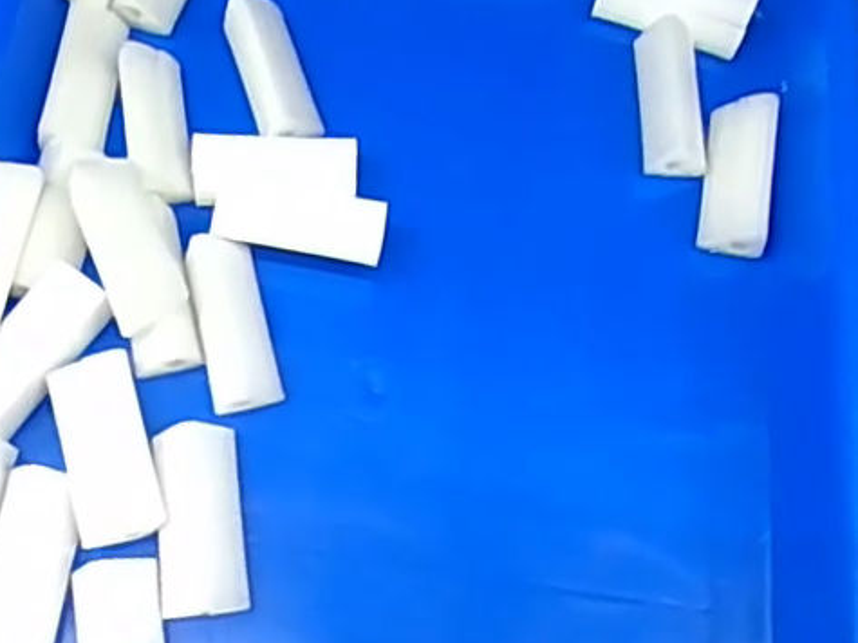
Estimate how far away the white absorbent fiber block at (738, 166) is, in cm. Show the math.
Edges: (747, 95), (730, 255)
Physical size ≈ 4.6 cm
Apparent size = √((747 − 730)² + (255 − 95)²) = 161 px
Focal length ≈ 1010 px
Distance = focal length × physical size ÷ apparent size = 1010 × 4.6 ÷ 161 = 28.9 cm
